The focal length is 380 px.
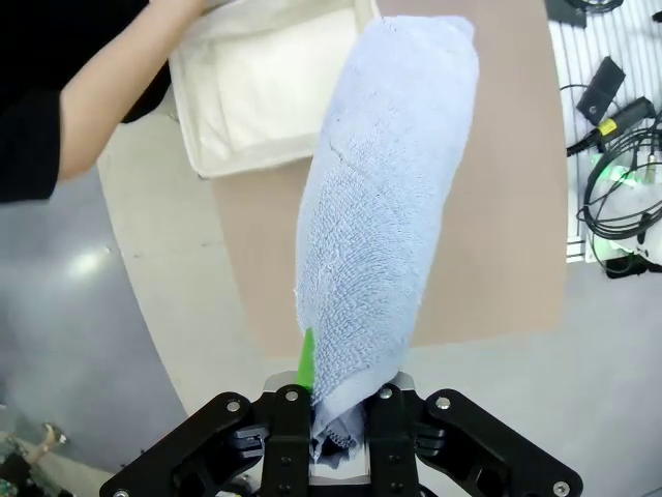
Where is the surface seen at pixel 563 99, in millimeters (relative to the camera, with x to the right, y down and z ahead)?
(466, -305, 604)

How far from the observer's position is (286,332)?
2.274 ft

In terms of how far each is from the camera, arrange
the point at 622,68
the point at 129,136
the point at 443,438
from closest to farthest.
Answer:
the point at 443,438, the point at 622,68, the point at 129,136

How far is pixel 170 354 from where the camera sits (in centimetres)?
191.2

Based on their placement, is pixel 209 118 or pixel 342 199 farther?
pixel 209 118

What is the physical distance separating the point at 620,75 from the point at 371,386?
82.5 centimetres

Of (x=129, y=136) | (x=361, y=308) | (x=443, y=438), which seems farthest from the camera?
(x=129, y=136)

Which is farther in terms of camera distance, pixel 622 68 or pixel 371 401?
pixel 622 68

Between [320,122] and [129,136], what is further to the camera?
[129,136]

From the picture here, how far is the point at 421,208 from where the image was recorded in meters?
0.144

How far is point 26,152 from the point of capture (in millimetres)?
301

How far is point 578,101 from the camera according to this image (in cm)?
59.7

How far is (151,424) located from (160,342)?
82.3cm

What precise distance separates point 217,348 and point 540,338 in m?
1.594

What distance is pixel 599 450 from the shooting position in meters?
1.790

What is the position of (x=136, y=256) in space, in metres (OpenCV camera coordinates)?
(-0.977, 0.018, 1.722)

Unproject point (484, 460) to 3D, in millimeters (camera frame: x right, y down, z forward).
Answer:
(44, 59, 88)

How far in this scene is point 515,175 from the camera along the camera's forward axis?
0.538 m

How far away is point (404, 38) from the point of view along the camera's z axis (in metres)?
0.176

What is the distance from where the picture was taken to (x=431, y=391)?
1.720 metres

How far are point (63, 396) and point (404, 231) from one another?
3.322m

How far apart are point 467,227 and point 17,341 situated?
3.324 metres

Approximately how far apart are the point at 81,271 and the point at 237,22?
197.2 cm
